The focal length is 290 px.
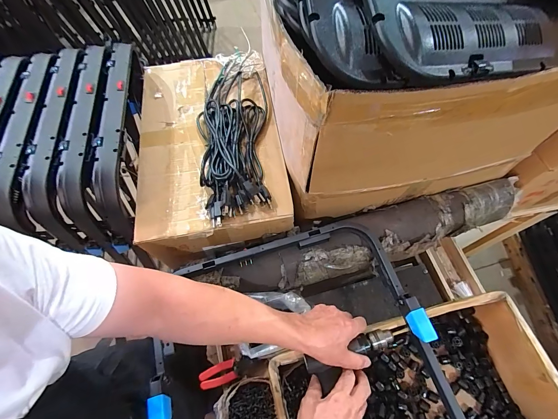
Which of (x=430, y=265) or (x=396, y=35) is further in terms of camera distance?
(x=430, y=265)

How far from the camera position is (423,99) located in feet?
1.28

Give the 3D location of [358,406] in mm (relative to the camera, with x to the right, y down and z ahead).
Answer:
(129, 321, 468)

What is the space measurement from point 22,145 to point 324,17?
24.74 inches

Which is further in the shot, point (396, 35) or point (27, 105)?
point (27, 105)

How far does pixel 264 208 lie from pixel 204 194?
5.48 inches

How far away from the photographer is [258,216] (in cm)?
61.0

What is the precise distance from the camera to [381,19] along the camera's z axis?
1.080ft

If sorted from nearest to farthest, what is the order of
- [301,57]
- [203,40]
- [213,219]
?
[301,57] < [213,219] < [203,40]

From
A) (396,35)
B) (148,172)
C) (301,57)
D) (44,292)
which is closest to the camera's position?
(44,292)

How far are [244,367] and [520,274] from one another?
1474mm

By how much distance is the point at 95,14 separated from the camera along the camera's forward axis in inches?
80.70

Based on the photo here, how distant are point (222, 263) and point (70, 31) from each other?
2.39 meters

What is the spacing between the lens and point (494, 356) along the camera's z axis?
66.8 cm

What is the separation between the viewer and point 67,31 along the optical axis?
203.2cm

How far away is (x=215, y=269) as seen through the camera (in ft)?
2.01

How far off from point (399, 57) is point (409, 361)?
2.216 ft

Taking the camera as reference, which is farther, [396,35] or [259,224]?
[259,224]

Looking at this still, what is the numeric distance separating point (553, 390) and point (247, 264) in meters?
0.63

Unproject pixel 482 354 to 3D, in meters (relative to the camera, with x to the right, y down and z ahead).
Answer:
(0.475, 0.339, 0.667)

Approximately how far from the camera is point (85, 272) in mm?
323

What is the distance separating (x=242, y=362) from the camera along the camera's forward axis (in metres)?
0.73

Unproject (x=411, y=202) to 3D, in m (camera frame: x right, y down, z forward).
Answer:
(0.325, -0.017, 0.700)
